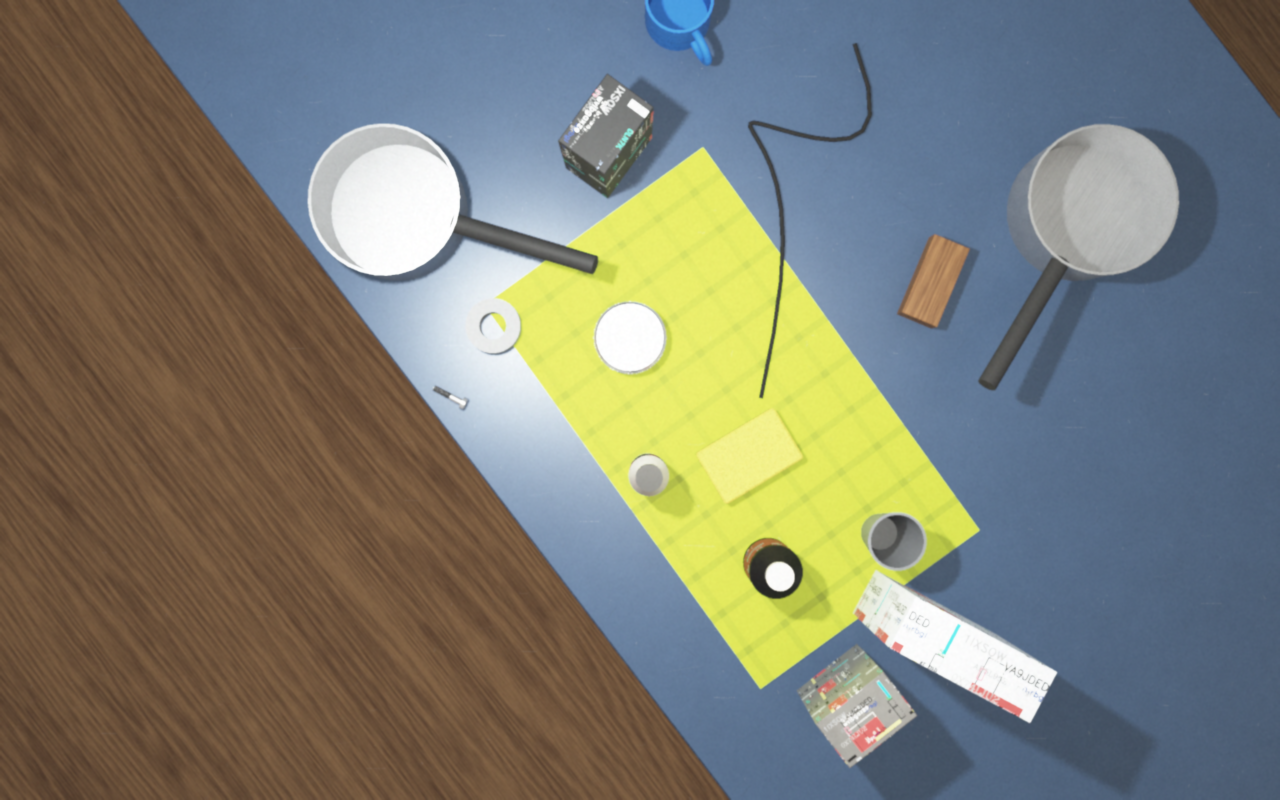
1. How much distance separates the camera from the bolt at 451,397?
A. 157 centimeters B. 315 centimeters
A
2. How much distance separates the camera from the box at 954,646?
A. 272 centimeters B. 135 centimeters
B
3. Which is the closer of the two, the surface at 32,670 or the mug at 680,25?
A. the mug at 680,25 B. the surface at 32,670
A
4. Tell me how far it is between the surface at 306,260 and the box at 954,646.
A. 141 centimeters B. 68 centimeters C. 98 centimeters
A
